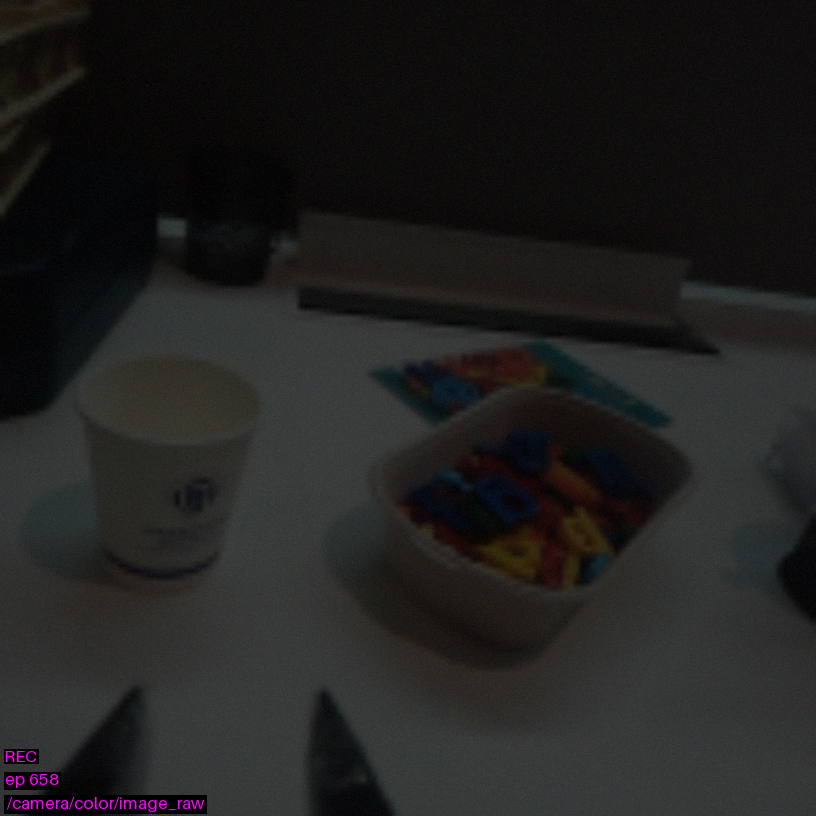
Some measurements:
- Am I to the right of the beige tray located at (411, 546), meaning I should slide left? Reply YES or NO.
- NO
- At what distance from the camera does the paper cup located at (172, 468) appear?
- About 293 mm
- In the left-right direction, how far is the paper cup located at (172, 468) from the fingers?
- Left 42 mm
